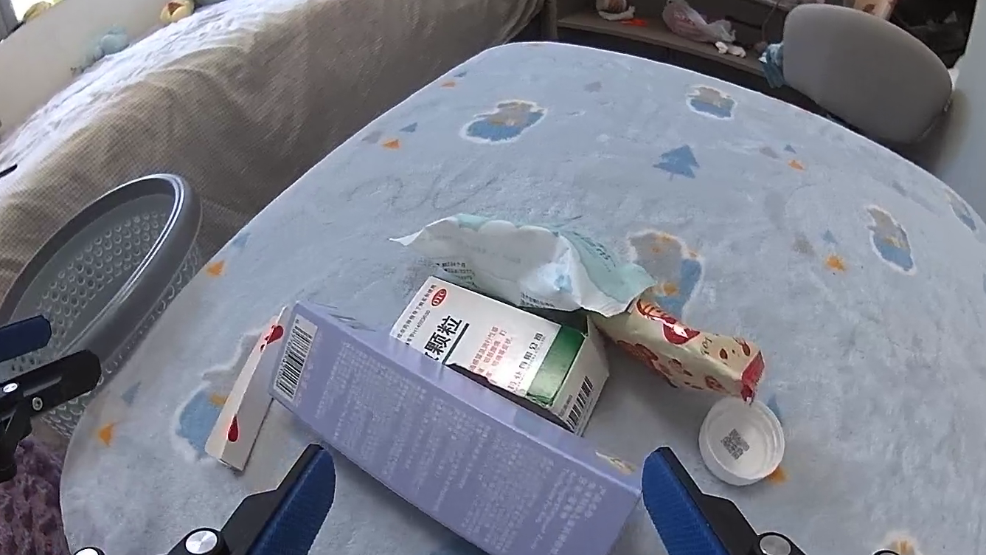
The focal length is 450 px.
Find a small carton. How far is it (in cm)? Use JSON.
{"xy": [552, 364], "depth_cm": 17.7}
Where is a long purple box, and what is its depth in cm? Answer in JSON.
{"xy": [523, 488], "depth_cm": 13.4}
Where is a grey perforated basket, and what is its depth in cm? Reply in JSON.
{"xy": [113, 268], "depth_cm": 36.8}
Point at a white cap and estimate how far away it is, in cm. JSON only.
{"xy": [740, 441], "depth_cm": 17.6}
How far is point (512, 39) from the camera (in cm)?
122.4
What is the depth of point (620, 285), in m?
0.184
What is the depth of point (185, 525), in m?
0.163
